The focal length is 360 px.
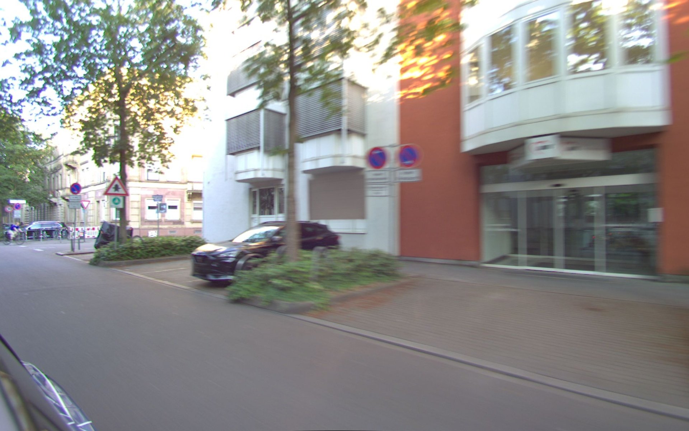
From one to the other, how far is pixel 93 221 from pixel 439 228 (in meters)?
36.7

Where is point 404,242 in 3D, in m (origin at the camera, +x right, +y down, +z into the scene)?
(2.25, 0.95, 12.33)

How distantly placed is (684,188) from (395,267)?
253 inches

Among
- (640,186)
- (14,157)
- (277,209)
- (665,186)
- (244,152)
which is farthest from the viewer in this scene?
(14,157)

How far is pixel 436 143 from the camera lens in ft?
38.1

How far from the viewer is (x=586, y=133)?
8312 millimetres

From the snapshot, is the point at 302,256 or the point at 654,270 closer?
the point at 302,256

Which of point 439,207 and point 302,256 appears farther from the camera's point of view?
point 439,207

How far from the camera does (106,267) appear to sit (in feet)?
41.1

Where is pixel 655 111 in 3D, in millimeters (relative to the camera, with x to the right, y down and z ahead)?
(6630, -2096, 7497)

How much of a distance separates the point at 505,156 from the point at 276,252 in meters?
6.98

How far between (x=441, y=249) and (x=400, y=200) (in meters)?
2.19

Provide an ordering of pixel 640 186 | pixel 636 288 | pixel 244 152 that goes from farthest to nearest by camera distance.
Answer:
pixel 244 152 > pixel 640 186 > pixel 636 288

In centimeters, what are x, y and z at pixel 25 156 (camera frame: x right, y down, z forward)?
(-3659, -653, 4181)

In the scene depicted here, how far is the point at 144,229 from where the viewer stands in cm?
3288

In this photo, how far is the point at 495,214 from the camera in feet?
39.5

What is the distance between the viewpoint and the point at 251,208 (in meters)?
18.1

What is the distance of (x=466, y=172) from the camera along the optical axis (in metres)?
11.0

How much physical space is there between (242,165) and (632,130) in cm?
1386

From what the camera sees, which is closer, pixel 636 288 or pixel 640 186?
pixel 636 288

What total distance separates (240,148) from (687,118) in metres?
14.8

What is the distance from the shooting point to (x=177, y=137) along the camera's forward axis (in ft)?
52.3

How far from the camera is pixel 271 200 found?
20.1m
